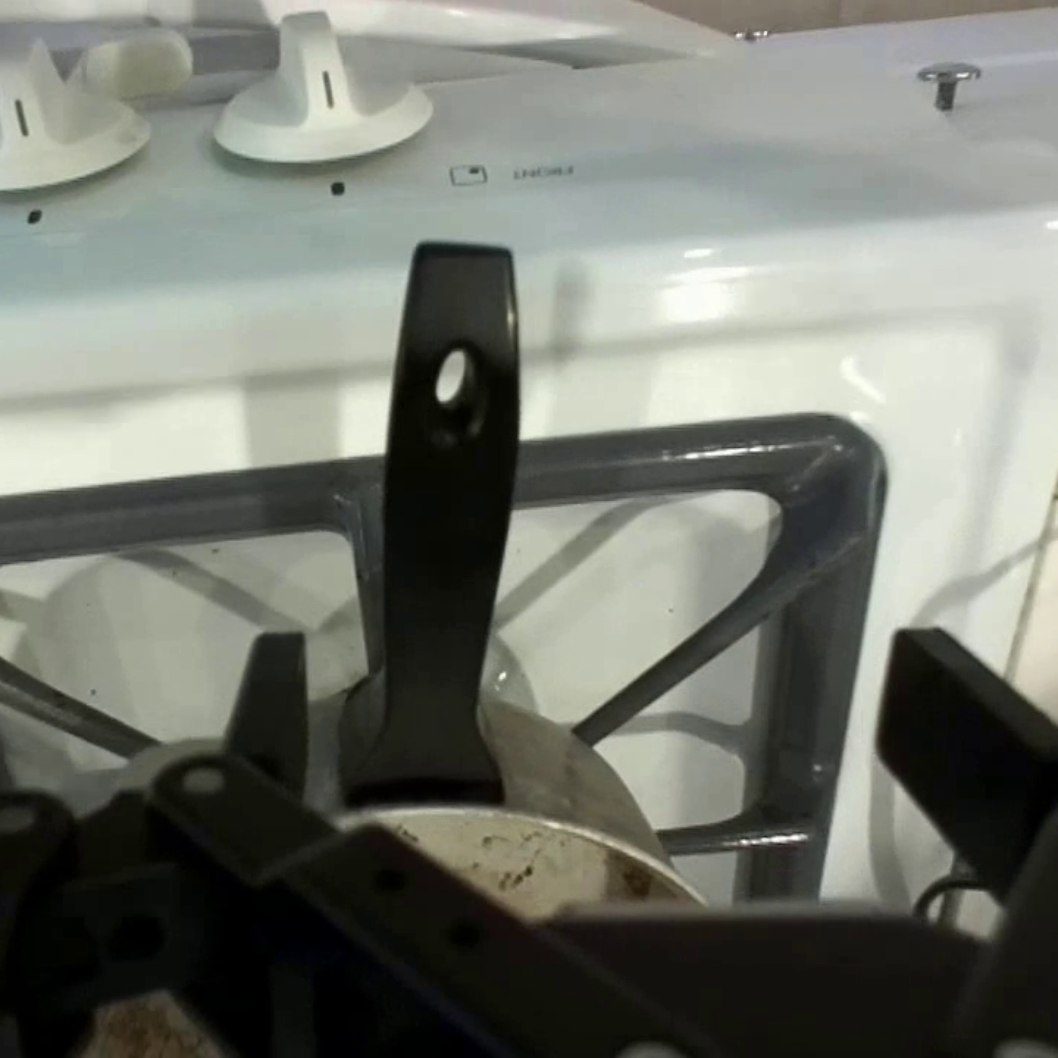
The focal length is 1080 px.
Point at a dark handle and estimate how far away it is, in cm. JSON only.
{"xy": [428, 761], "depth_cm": 22.4}
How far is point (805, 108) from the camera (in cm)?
29.2
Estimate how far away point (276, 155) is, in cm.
27.4
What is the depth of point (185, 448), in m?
0.263
